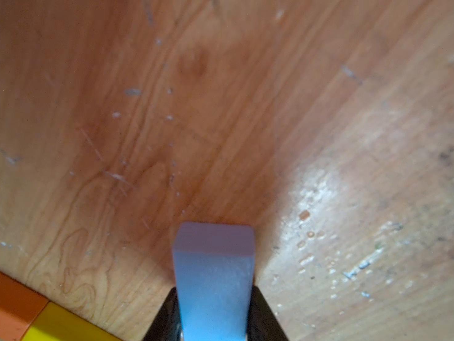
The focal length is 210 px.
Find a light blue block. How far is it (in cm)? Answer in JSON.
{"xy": [212, 249], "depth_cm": 7.1}
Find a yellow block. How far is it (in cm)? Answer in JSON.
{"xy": [60, 337], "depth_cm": 11.8}
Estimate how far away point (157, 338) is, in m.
0.066
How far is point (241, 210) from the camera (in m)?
0.080
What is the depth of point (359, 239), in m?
0.080
